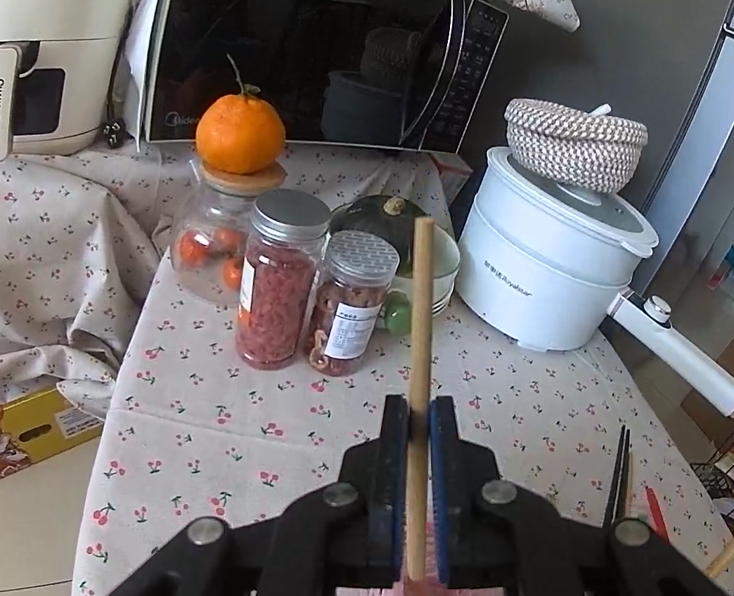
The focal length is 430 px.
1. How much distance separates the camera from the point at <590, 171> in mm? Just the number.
398
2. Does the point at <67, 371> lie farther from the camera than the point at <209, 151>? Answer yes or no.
Yes.
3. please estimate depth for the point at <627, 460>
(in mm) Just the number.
373
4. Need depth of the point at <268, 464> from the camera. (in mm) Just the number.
297
